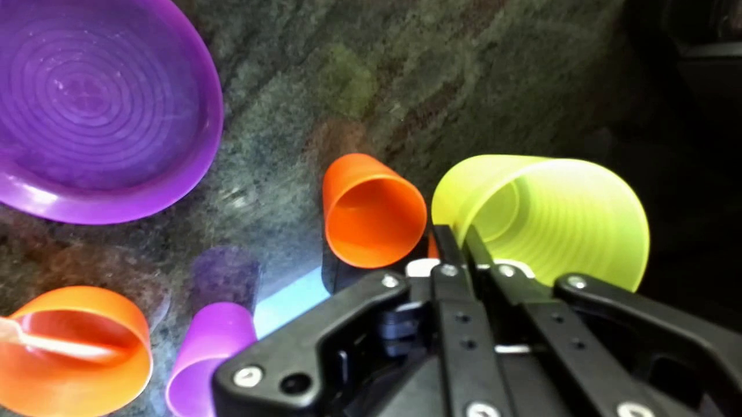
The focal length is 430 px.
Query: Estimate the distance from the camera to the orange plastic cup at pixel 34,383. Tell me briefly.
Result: Close to 36.0 cm.
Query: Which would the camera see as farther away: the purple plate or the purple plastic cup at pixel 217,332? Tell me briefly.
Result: Farther: the purple plastic cup
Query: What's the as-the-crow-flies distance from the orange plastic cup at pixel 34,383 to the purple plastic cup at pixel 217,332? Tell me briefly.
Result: Estimated: 16.4 cm.
